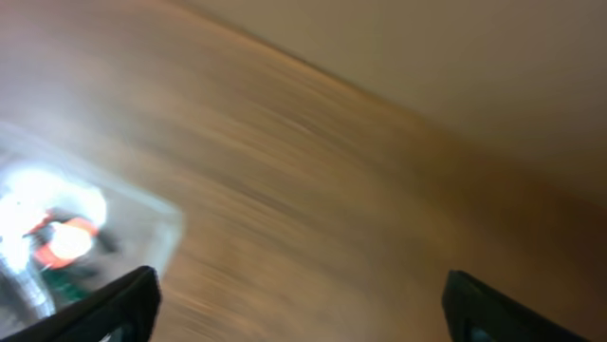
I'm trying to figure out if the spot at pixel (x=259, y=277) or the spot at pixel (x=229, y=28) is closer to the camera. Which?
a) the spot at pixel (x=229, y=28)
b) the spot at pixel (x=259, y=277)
b) the spot at pixel (x=259, y=277)

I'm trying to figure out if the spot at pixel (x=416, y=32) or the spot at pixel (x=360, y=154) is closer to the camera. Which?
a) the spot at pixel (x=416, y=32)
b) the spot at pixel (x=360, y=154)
a) the spot at pixel (x=416, y=32)

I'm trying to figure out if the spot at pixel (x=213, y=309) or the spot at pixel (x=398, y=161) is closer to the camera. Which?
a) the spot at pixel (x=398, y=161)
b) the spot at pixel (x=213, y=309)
b) the spot at pixel (x=213, y=309)

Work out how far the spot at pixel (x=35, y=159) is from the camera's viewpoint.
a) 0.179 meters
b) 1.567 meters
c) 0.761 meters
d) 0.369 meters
d) 0.369 meters

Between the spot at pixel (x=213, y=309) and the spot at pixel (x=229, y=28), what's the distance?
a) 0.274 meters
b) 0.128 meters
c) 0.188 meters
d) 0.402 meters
d) 0.402 meters

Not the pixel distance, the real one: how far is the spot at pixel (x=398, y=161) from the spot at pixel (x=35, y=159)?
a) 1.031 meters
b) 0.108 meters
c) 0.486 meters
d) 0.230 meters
c) 0.486 meters

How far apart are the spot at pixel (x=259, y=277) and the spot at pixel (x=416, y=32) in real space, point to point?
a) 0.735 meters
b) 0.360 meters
b) 0.360 meters

